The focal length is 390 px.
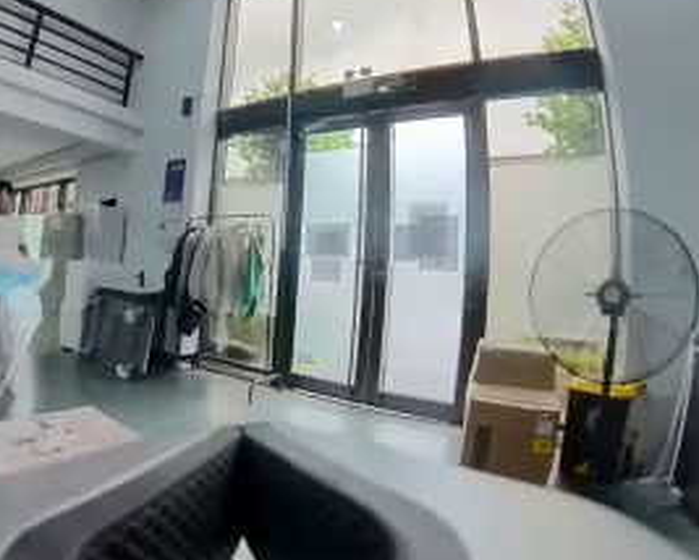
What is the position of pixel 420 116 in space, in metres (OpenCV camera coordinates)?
(0.616, -1.308, 3.112)

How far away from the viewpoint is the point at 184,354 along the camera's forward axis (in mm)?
3707

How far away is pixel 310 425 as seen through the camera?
2.82 meters

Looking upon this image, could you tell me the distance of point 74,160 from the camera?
4.37 m

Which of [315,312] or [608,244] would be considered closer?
[608,244]

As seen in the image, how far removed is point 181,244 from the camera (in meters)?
3.36

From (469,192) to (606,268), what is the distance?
3.902 feet

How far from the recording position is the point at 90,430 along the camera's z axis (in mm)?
579

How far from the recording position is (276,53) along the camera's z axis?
3.65 meters

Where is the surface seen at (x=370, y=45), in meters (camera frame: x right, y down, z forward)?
(0.274, -2.103, 3.272)

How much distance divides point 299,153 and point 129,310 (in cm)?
220.2

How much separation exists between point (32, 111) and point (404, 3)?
369.3cm

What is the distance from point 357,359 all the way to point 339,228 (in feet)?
3.62

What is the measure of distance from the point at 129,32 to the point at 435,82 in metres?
3.80

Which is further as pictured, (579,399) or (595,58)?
(595,58)

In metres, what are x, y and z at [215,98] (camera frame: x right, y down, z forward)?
(-1.389, -1.982, 3.813)

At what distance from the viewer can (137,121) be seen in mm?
3840

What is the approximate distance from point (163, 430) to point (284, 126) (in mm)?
2819

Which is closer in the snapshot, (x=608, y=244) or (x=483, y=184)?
(x=608, y=244)

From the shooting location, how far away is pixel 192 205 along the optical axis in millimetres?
3653

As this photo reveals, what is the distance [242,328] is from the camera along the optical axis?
388.6 centimetres
